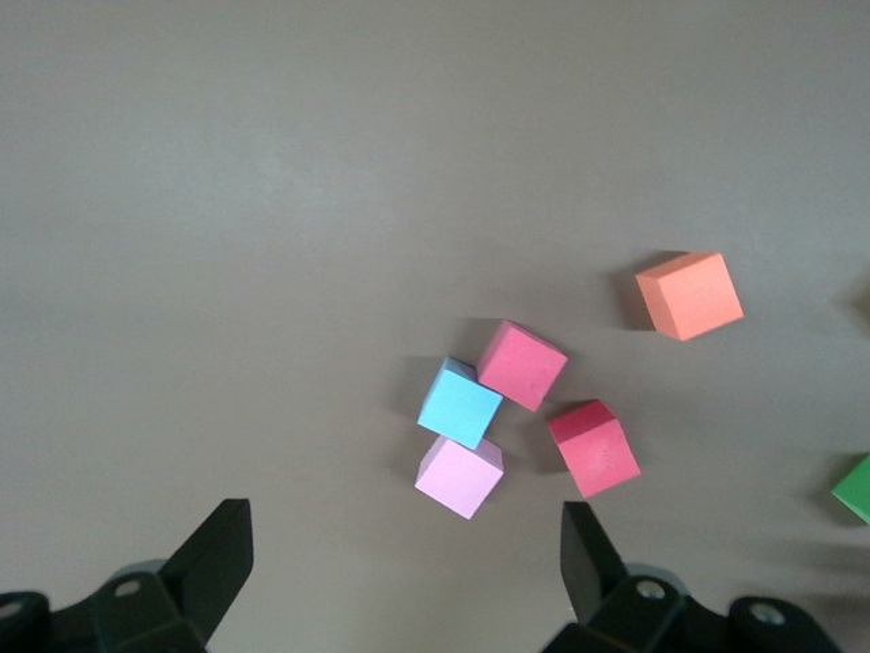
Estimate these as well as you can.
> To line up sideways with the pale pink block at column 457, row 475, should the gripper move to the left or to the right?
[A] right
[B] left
A
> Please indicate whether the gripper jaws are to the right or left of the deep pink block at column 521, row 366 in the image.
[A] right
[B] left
B
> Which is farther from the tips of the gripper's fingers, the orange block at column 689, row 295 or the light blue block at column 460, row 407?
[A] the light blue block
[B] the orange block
B
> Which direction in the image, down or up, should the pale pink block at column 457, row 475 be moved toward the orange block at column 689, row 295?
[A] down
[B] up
B
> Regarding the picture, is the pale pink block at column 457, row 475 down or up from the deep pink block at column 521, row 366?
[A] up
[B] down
B
